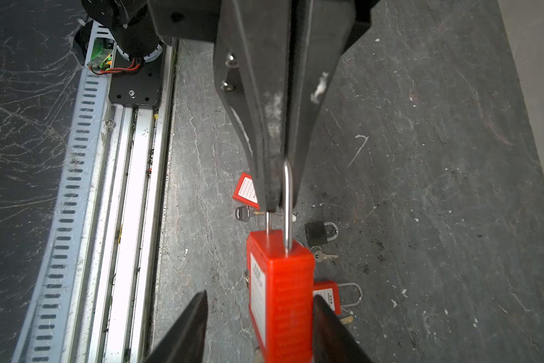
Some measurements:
would the silver key at pixel 320,253 travel farther from the camera or closer to it on its way to the red padlock at pixel 280,262? -> closer
Toward which side of the picture must the silver key at pixel 320,253 be pushed to come into line with the gripper? -> left
